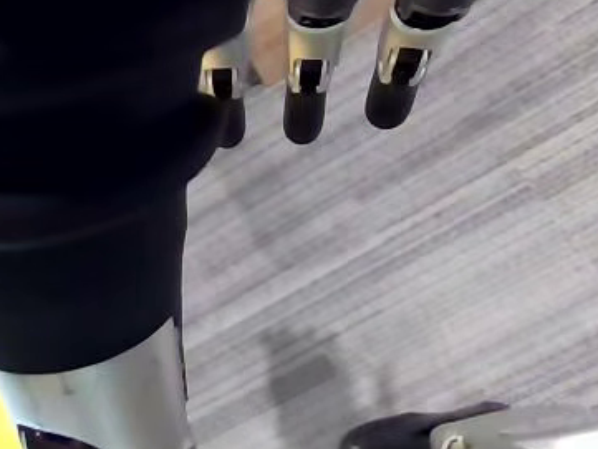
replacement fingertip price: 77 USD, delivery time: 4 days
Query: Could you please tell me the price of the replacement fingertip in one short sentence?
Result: The replacement fingertip costs 77 USD.
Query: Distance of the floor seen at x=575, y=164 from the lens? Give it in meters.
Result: Roughly 0.627 m
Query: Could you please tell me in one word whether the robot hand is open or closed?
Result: Open
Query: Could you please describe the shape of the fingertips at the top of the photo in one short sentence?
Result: The fingertips are rounded at the ends.
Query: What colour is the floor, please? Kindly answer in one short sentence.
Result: The floor is grey.
